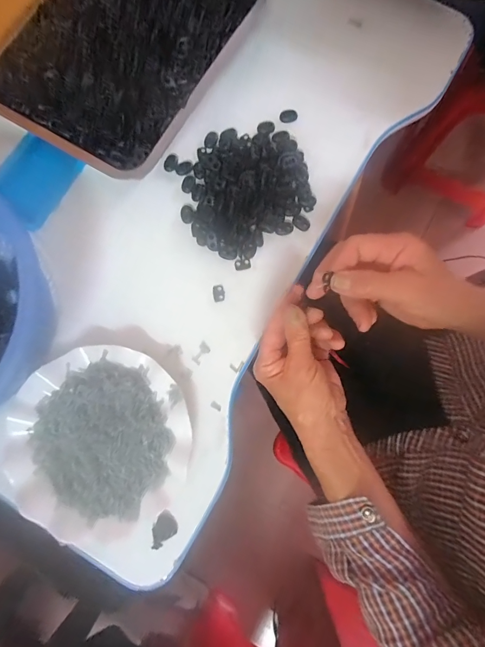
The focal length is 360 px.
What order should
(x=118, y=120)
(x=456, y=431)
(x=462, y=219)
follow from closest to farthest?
(x=456, y=431), (x=118, y=120), (x=462, y=219)

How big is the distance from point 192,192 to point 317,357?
244mm

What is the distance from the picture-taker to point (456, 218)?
3.404ft

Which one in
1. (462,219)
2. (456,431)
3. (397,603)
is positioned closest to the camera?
(397,603)

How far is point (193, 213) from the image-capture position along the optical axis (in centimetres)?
42.1

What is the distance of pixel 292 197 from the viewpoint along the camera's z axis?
1.365 feet

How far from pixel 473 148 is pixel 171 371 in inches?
50.09

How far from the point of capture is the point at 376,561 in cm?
31.3

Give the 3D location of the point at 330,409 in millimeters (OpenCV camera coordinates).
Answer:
(80, 77, 329)

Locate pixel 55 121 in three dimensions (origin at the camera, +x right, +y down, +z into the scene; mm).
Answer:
(-212, -230, 398)

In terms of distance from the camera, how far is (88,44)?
1.315 ft

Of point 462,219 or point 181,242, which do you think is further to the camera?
point 462,219

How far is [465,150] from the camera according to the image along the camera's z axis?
1.14 meters

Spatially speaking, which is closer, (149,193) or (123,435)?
(123,435)

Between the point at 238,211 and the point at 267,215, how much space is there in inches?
1.37

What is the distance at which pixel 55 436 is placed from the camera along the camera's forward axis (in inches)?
14.59

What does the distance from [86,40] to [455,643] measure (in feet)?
2.21

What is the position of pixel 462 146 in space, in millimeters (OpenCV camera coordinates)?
(721, -580, 1133)

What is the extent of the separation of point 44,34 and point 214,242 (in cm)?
30.7

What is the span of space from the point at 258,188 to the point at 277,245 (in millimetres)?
71

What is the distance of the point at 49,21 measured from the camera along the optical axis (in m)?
0.40

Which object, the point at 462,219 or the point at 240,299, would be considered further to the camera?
the point at 462,219

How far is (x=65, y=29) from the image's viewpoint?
0.40 m
